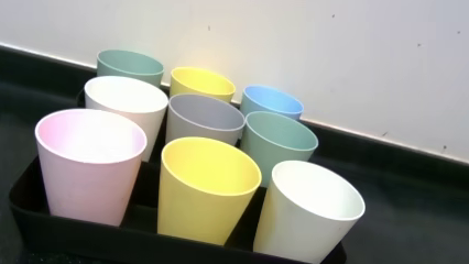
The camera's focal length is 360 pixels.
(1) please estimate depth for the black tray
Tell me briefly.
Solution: It's 11.2 inches away.
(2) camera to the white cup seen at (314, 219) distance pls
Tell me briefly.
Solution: 10.8 inches, roughly.
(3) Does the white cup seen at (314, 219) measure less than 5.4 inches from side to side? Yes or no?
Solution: yes
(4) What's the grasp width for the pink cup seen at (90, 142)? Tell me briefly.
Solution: Just about 2.7 inches.
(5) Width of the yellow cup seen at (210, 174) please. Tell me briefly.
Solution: I'd say 2.8 inches.
